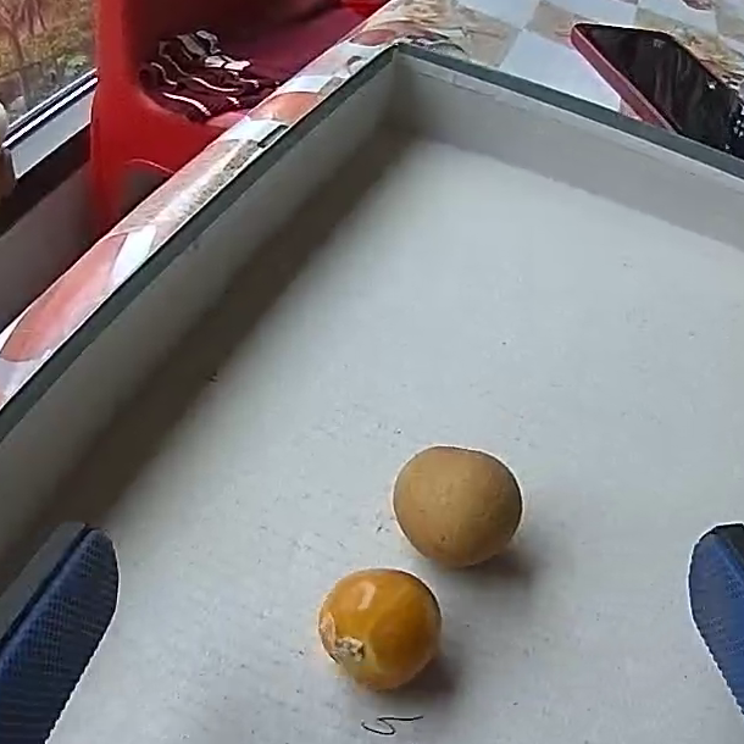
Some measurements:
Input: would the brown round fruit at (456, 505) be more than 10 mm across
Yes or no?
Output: yes
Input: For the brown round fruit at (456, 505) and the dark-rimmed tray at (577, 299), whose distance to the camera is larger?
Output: Looking at the brown round fruit at (456, 505) and the dark-rimmed tray at (577, 299), the one further back is the dark-rimmed tray.
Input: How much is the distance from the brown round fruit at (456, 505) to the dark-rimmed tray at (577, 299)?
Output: The distance of the brown round fruit at (456, 505) from the dark-rimmed tray at (577, 299) is about 11.0 cm.
